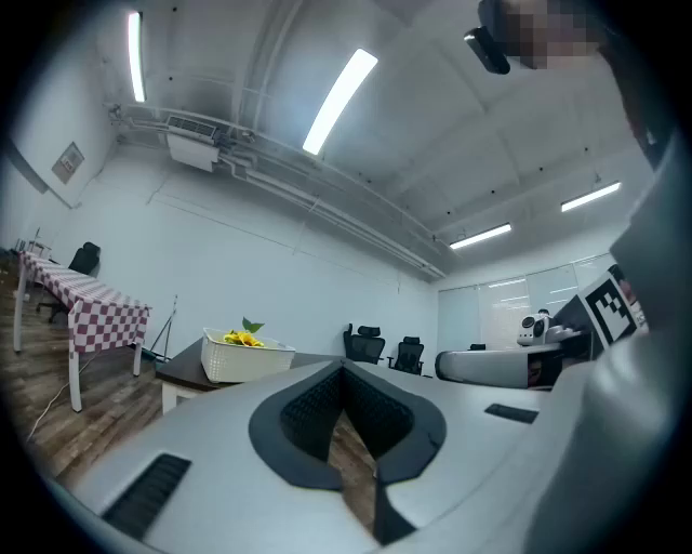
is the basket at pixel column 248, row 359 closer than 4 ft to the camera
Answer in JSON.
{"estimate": true}
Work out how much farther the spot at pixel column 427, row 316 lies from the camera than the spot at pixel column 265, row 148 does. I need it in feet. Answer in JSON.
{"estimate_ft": 6.4}
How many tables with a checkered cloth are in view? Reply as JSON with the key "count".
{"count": 1}
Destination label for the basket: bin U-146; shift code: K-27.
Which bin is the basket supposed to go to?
The basket should go to bin U-146.
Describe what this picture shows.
A wide fisheye view over a gripper shows a white-walled room with a checkered table, a light-colored basket holding something yellow and green, black office chairs and bright ceiling lights.
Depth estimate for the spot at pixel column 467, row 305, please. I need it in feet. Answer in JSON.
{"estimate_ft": 10.7}
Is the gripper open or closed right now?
The gripper looks closed or nearly closed, with its dark fingertips meeting at the far end.
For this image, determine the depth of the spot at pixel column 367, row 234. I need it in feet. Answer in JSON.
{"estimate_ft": 9.3}
